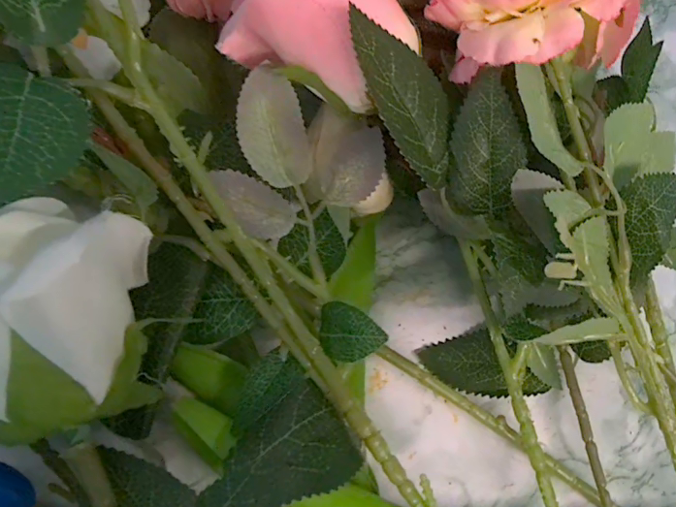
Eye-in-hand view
Q1. What distance separates point (273, 97) from the camera? Roughly is fine.
A1. 24 centimetres

Q2. Point (186, 50) and point (256, 99): distance? Roughly is fine.
A2. 6 centimetres

Q3. point (256, 99) further from lens than point (402, 326)
(yes/no)
A3. No

